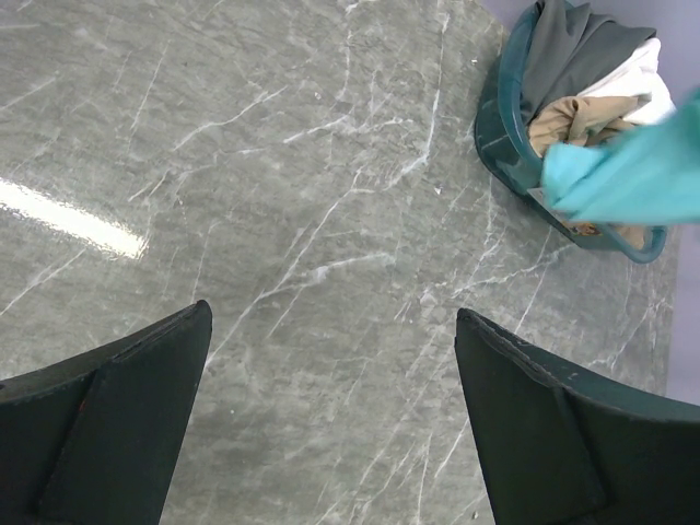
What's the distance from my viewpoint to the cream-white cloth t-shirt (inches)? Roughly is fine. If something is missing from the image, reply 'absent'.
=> approximately 19 in
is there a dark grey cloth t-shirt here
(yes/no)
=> yes
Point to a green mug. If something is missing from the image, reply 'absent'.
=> absent
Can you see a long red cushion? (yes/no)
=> no
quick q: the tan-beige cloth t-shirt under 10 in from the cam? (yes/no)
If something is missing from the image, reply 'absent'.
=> no
